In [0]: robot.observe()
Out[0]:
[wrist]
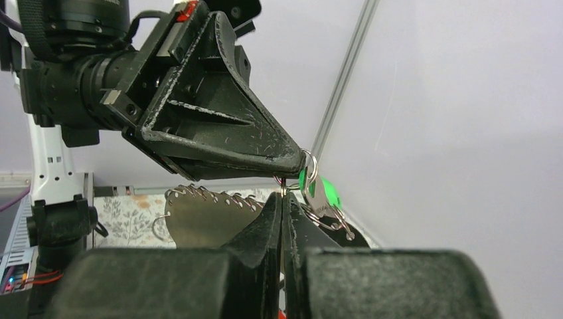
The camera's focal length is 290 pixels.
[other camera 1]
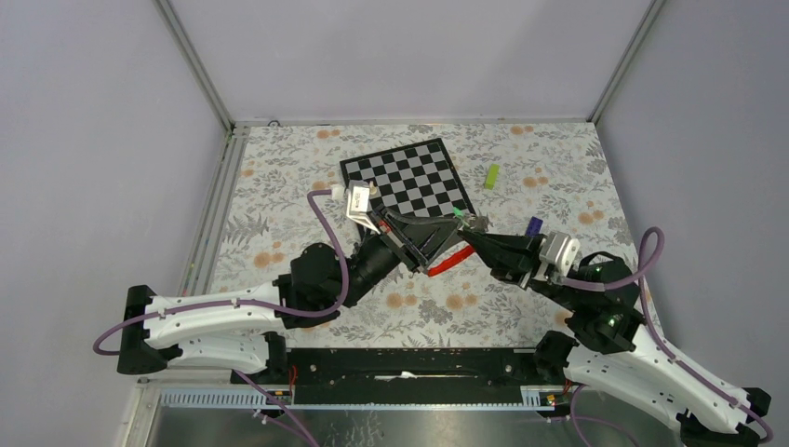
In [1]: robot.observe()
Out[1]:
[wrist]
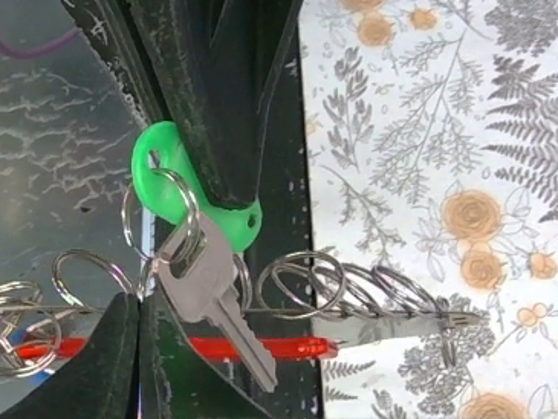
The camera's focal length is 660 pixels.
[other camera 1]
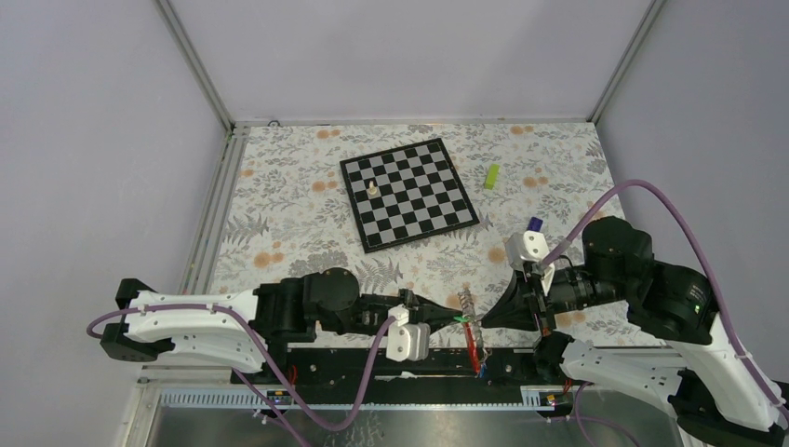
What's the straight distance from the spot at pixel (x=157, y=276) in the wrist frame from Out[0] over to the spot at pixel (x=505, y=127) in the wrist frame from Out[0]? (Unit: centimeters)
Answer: 76.3 cm
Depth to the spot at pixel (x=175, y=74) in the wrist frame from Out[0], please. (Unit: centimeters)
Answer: 16.4 cm
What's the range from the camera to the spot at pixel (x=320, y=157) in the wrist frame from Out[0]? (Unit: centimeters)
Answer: 111.0 cm
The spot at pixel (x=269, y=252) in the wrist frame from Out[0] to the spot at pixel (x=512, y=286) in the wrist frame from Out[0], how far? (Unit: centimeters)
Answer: 75.4 cm
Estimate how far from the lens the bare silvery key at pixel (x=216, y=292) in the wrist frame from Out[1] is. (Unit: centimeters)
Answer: 16.2 cm
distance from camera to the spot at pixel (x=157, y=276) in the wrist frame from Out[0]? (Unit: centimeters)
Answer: 3.2 cm
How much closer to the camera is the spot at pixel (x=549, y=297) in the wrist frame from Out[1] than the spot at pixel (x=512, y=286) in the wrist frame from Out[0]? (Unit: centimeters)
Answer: 10.4 cm
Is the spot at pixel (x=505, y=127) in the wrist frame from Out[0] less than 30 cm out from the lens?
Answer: no
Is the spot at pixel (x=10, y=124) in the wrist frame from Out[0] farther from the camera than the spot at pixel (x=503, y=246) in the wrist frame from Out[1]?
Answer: yes
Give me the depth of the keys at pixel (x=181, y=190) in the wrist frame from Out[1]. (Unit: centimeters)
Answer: 15.5 cm
